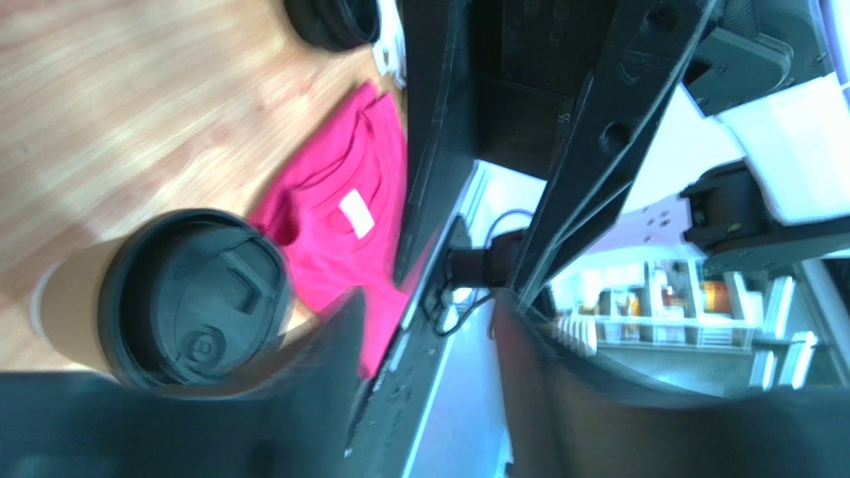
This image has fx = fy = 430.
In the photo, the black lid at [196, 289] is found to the left of the gripper.
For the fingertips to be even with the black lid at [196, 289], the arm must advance 1.7 centimetres.
